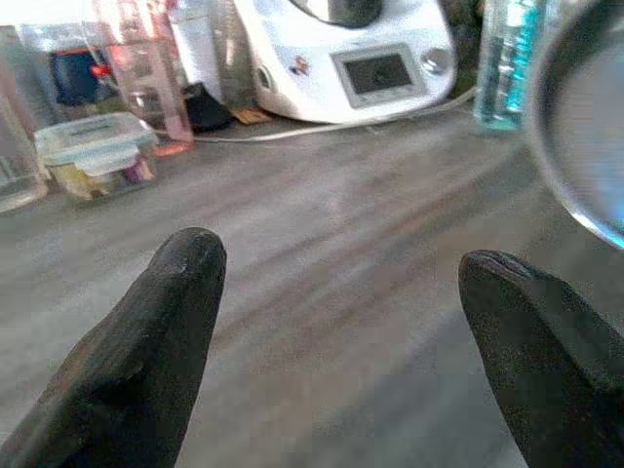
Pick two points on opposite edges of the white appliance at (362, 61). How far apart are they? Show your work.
True size ≈ 28.4 cm
Edges: (253, 61), (455, 61)
Apparent size = 455 - 253 = 202 px
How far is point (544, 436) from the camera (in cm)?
6.8
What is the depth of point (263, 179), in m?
0.412
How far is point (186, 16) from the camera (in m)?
0.560
